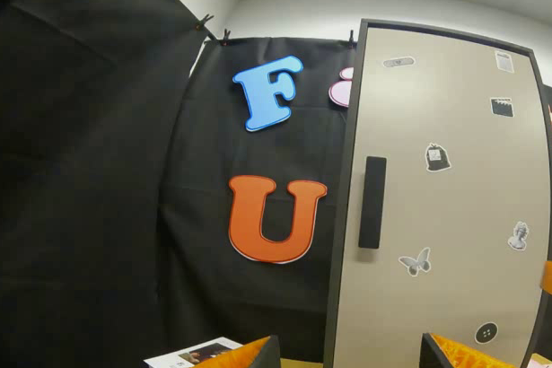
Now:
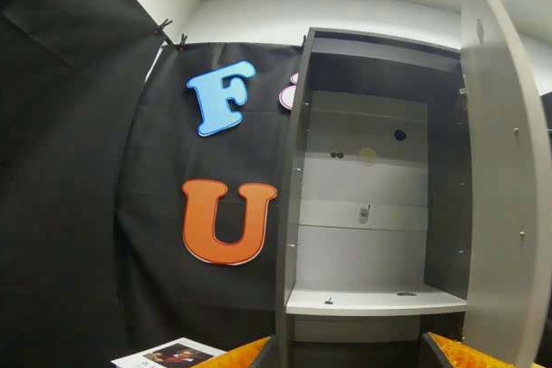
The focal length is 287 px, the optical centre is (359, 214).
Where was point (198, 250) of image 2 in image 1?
[244, 248]
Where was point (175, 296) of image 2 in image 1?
[219, 295]
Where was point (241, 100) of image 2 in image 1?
[290, 95]
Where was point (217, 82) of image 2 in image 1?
[264, 76]
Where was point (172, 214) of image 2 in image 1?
[218, 210]
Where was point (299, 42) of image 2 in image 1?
[346, 37]
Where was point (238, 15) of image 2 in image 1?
[281, 11]
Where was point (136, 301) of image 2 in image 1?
[176, 296]
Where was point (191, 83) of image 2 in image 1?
[237, 78]
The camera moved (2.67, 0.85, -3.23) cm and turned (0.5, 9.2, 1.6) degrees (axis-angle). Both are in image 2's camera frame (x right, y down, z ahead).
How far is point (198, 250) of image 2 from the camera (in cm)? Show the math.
In image 1: (244, 248)
Lens distortion: too large to triangulate
Depth by eye ≈ 84.4 cm
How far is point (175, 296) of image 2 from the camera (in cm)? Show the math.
In image 1: (219, 295)
Lens distortion: too large to triangulate
Depth by eye ≈ 79.1 cm
